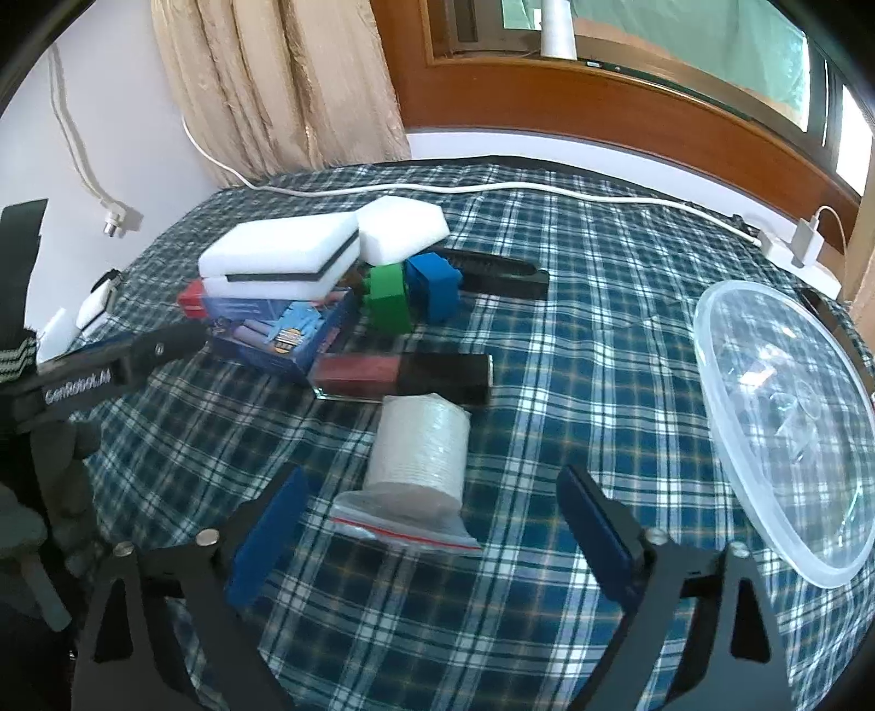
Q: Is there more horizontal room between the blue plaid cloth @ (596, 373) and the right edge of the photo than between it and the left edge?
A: No
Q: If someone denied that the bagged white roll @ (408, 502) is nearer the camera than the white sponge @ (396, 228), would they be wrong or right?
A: Wrong
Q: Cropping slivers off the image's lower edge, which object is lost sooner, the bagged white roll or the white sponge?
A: The bagged white roll
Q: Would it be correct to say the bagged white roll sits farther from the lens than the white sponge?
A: No
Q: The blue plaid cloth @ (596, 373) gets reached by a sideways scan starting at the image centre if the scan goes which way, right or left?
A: Right
